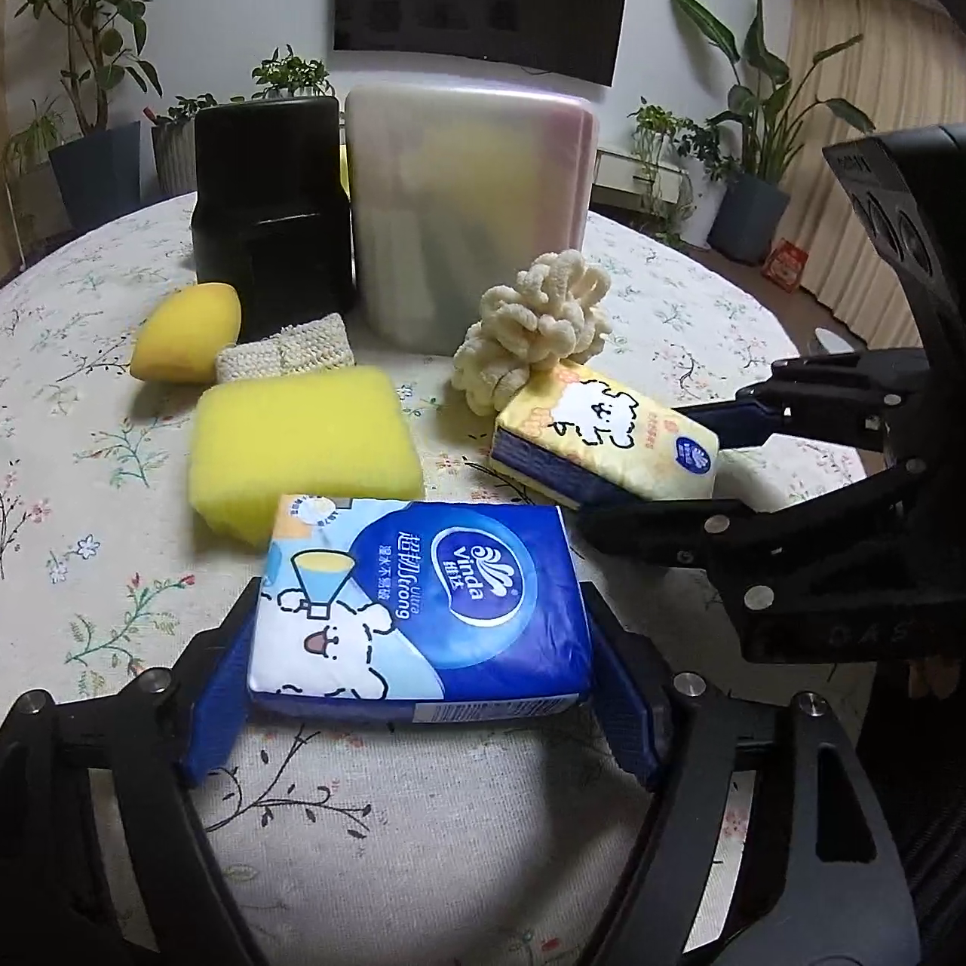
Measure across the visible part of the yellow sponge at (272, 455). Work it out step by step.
True size ≈ 6.4 cm
Opposite edges: (189, 481), (402, 416)
Size in pixels = √((402 - 189)² + (481 - 416)²) = 223 px
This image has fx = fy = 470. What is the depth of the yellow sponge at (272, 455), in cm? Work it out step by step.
Depth = focal length · true size / size in pixels = 470 · 6.4 / 223 = 13.5 cm
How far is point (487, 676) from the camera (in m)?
0.086
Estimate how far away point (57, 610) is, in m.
0.106
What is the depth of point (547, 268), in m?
0.136
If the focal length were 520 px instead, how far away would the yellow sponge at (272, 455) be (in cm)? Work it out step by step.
Depth = focal length · true size / size in pixels = 520 · 6.4 / 223 = 14.9 cm
